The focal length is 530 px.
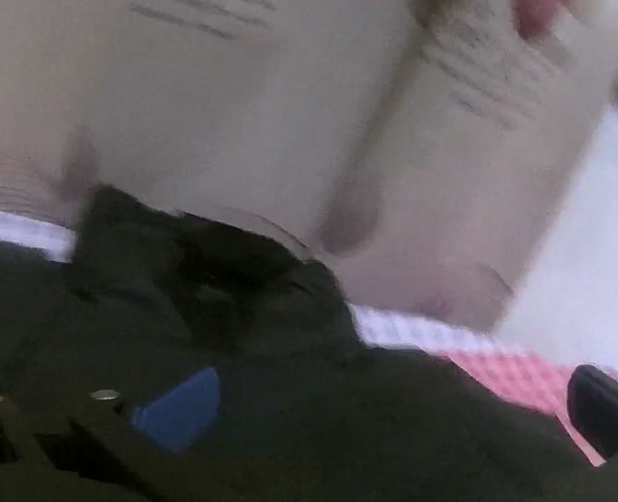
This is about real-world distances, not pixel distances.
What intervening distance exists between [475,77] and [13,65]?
39.9 cm

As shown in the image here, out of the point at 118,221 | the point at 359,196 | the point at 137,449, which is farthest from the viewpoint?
the point at 359,196

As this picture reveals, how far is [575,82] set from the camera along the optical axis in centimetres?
45.9

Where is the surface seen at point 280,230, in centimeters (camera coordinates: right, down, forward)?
(-2.6, -1.9, 49.1)

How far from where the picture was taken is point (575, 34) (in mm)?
433

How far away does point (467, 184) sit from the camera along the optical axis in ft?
1.534

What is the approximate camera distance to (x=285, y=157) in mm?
461

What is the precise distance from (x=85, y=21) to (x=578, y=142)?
1.591 feet

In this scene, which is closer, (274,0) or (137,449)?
(137,449)

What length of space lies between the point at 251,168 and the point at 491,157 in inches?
8.47

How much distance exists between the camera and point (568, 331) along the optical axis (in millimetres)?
607

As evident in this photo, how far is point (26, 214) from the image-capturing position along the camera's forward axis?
44.7 centimetres

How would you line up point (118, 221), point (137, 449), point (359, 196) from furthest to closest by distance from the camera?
point (359, 196)
point (118, 221)
point (137, 449)

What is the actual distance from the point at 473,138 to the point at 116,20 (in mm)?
322

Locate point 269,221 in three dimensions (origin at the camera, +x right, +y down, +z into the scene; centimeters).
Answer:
(-3.6, -2.6, 48.6)

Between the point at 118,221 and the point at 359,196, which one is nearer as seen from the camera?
the point at 118,221

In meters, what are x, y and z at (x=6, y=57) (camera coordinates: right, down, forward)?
(-0.273, -0.164, 0.391)

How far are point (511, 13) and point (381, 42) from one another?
0.114 metres

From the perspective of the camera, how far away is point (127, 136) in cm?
42.4

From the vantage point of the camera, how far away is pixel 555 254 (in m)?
0.558

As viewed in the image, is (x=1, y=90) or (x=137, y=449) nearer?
(x=137, y=449)

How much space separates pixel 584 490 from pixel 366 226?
0.417 meters

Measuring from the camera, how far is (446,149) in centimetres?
44.4
